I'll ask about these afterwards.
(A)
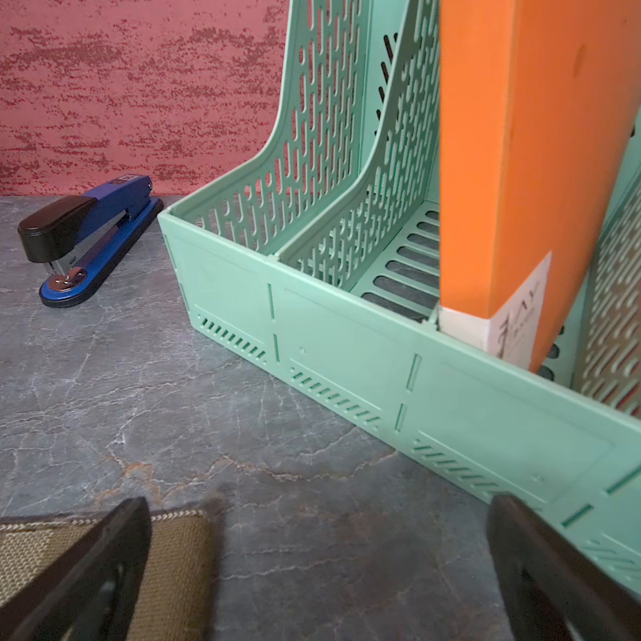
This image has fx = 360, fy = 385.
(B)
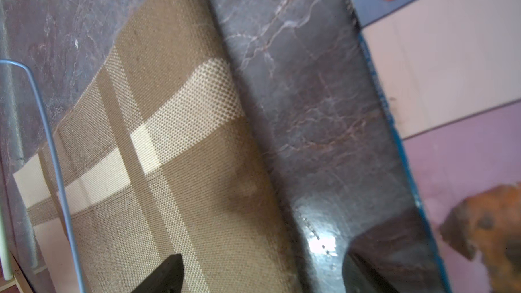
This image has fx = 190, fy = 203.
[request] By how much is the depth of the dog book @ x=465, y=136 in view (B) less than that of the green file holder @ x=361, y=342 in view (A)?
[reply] 10.4 centimetres
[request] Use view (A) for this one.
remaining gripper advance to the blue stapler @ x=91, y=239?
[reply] about 24.2 centimetres
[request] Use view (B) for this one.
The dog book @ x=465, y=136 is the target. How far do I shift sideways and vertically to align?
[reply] 6.7 centimetres right; 6.5 centimetres up
